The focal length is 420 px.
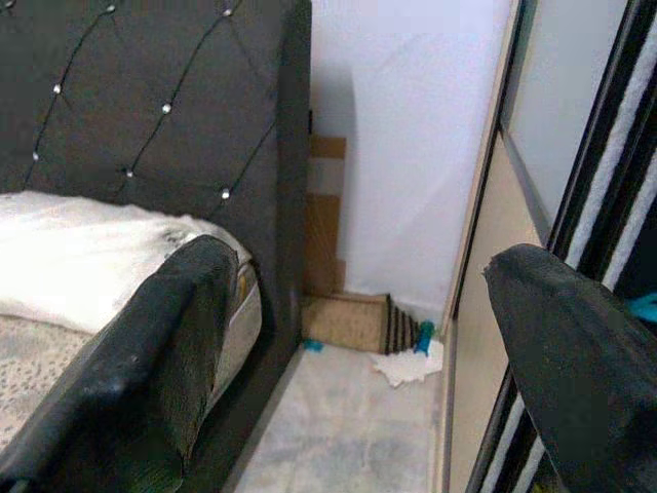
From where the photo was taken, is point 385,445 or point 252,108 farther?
point 385,445

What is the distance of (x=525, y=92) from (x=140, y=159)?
89.3 centimetres

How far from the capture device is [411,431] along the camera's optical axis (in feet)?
3.53

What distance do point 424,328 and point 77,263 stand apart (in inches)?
41.75

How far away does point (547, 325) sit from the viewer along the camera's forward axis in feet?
0.25

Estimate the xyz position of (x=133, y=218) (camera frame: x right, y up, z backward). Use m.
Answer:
(-0.392, 0.053, -0.844)

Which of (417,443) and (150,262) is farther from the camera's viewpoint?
(417,443)

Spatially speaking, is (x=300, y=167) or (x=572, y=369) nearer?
(x=572, y=369)

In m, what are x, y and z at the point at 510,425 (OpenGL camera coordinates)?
(0.223, -0.221, -0.508)

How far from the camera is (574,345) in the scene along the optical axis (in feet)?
0.23

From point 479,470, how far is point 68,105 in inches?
45.18

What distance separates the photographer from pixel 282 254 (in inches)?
40.83

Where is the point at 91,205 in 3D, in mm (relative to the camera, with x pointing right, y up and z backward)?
(-499, 82, -882)

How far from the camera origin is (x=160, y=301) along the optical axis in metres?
0.07

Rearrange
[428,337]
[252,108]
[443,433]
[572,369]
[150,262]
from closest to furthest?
[572,369] → [150,262] → [252,108] → [443,433] → [428,337]

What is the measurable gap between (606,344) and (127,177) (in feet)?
3.72

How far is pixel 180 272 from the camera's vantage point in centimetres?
7.8

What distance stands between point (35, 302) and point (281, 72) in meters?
0.63

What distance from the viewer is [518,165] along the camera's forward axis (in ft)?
2.51

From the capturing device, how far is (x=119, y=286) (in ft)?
2.33

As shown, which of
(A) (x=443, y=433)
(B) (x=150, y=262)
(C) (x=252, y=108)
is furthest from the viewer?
(A) (x=443, y=433)

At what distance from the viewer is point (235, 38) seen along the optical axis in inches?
33.54

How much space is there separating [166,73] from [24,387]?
0.66 meters
